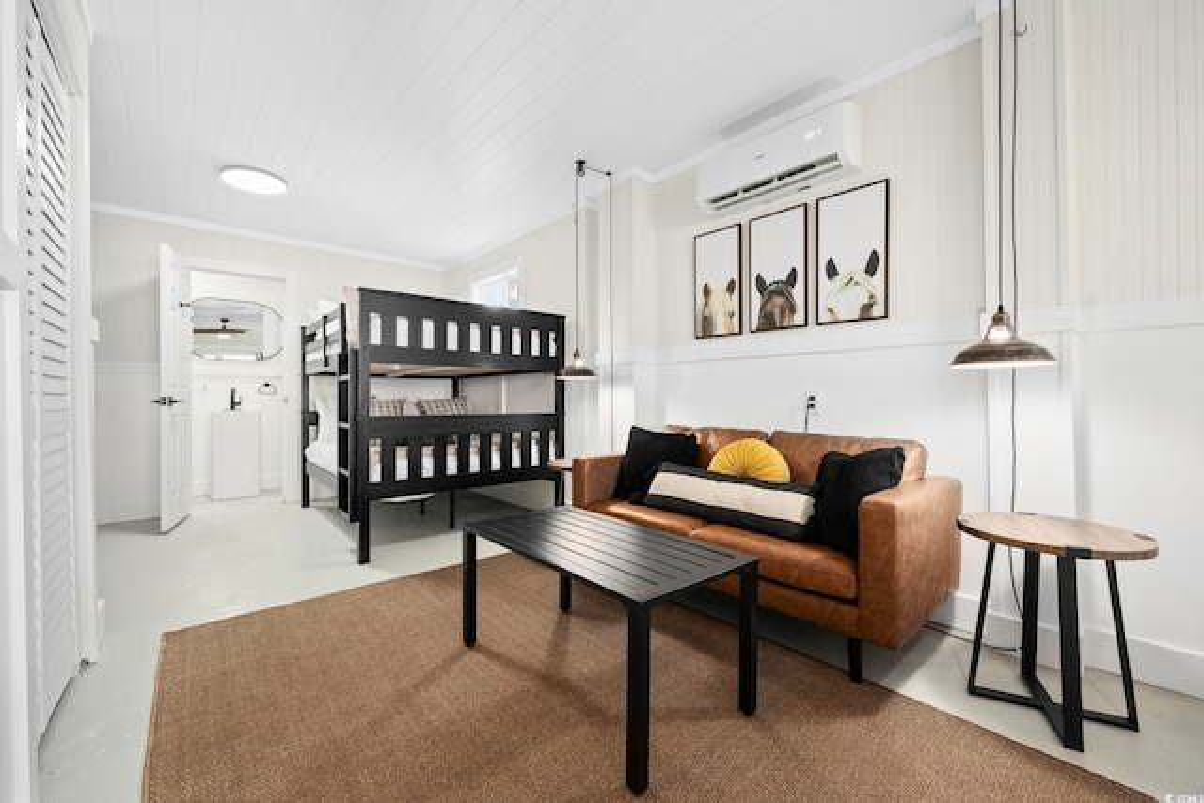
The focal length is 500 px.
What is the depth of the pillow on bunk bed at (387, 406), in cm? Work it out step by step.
Opposite edges: (368, 406), (404, 407)
Real size ≈ 32.3 cm
Size in pixels = √((404 - 368)² + (407 - 406)²) = 36 px
Depth = focal length · real size / size in pixels = 500 · 32.3 / 36 = 448.6 cm
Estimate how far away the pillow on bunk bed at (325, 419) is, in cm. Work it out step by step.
Opposite edges: (325, 395), (327, 442)
Real size ≈ 39.1 cm
Size in pixels = √((327 - 325)² + (442 - 395)²) = 47 px
Depth = focal length · real size / size in pixels = 500 · 39.1 / 47 = 416.0 cm
